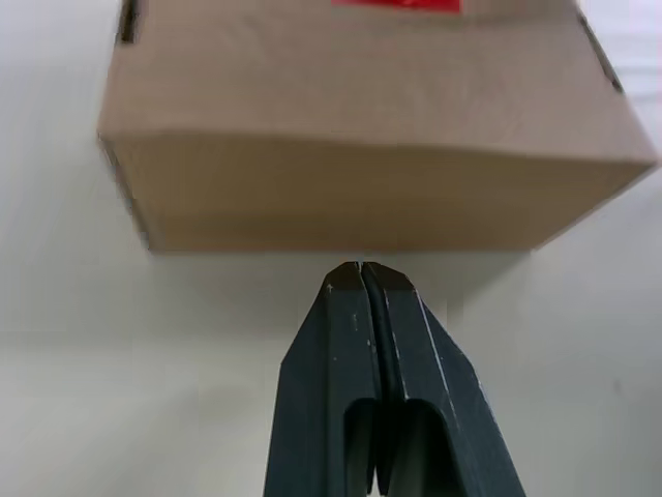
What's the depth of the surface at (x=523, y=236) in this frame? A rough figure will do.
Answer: 14 cm.
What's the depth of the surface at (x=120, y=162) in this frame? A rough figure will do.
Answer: 9 cm.
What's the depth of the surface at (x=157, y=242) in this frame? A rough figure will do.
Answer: 12 cm.
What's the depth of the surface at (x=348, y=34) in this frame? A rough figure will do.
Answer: 10 cm.
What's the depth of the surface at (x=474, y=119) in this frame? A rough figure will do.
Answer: 10 cm.
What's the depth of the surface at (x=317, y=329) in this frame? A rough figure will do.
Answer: 7 cm.
